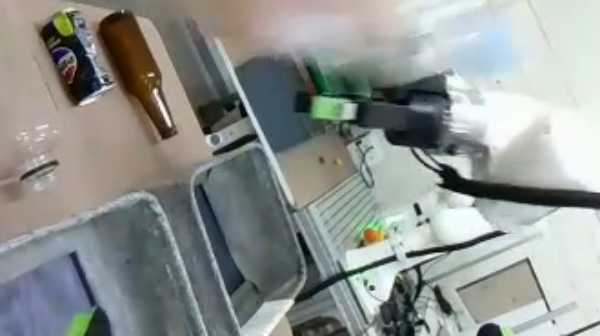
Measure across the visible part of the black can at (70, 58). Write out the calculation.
Real size ≈ 5.8 cm
Opposite edges: (54, 66), (98, 47)
Apparent size = sqrt((98 - 54)^2 + (66 - 47)^2) = 48 px
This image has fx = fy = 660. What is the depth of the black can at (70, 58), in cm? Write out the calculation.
Distance = focal length * real size / apparent size = 660 * 5.8 / 48 = 79.8 cm
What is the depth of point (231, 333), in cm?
71.1
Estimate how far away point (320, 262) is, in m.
1.898
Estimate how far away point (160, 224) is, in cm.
63.9
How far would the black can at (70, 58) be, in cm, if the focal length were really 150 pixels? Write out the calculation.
Distance = focal length * real size / apparent size = 150 * 5.8 / 48 = 18.1 cm
